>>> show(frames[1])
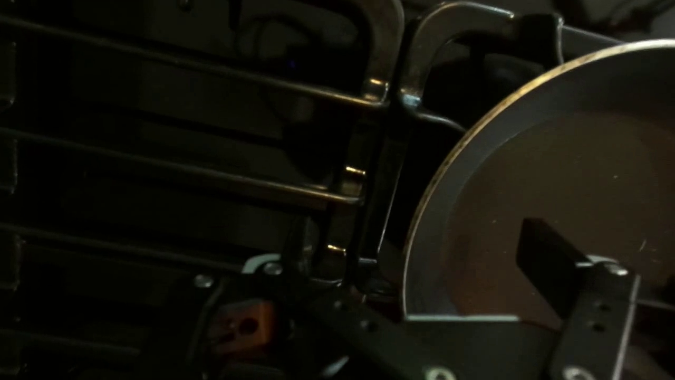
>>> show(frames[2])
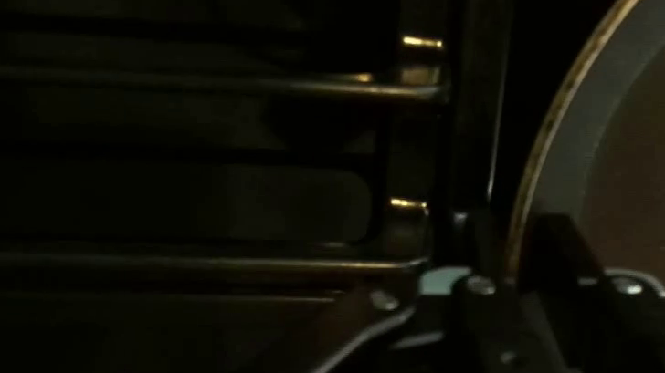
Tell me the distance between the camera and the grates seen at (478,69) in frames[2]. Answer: 7.5 inches
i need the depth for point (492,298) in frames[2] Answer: 4.7 inches
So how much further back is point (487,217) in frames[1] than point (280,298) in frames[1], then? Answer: 3.9 inches
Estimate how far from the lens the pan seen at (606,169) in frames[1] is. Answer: 7.8 inches
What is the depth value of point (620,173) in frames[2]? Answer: 6.8 inches
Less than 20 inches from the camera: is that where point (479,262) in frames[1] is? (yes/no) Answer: yes
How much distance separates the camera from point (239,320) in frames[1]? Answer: 4.5 inches
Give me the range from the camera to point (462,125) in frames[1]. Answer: 7.7 inches
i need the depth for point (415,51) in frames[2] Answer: 7.5 inches
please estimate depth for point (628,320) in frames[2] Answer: 4.3 inches
